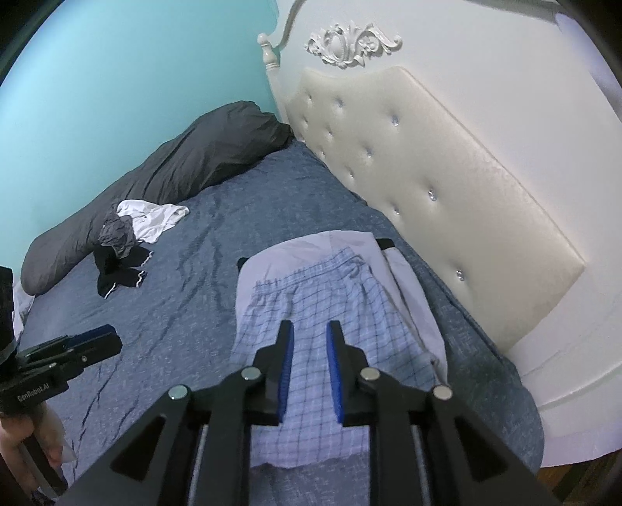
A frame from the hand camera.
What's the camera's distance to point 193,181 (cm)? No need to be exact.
82
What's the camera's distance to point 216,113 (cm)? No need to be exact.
80
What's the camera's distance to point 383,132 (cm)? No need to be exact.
37
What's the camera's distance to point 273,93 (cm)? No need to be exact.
93
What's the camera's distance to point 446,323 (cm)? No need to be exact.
33
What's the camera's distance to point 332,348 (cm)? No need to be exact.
10
